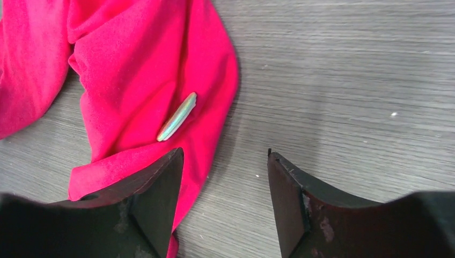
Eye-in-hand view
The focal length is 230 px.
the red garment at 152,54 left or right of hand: left
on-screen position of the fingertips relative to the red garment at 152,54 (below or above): below
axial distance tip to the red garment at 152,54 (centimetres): 7.7
